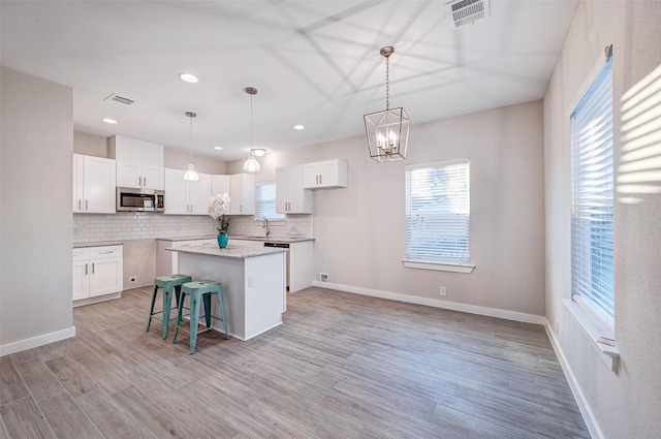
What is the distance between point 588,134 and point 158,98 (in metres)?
4.38

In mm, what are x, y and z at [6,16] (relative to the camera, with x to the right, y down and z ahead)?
(-2411, -1515, 2029)

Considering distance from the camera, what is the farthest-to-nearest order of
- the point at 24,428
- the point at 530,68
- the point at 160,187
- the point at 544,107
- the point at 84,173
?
the point at 160,187
the point at 84,173
the point at 544,107
the point at 530,68
the point at 24,428

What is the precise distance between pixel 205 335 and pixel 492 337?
3.30m

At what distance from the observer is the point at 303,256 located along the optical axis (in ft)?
17.4

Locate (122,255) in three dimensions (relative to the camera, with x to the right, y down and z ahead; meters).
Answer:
(-3.68, 0.64, 4.81)

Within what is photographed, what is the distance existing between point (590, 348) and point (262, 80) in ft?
11.8

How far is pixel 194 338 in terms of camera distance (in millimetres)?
2752

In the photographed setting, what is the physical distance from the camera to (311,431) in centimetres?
174

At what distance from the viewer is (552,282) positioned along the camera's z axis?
3023 mm

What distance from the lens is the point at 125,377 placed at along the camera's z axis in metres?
2.30

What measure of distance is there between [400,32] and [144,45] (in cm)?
221

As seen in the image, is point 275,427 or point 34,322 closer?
point 275,427

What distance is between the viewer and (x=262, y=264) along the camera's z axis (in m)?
3.25

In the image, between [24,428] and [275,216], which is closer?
[24,428]

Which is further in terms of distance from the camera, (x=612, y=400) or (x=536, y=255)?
(x=536, y=255)

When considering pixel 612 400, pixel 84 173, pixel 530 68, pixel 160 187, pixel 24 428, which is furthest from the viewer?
pixel 160 187

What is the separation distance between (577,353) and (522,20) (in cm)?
257

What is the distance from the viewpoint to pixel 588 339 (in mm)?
1756

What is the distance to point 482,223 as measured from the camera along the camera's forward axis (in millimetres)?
3826

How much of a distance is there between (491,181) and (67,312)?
18.0ft

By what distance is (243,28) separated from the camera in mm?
2189

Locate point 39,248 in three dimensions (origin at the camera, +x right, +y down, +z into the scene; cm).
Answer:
(-311, 31, 292)
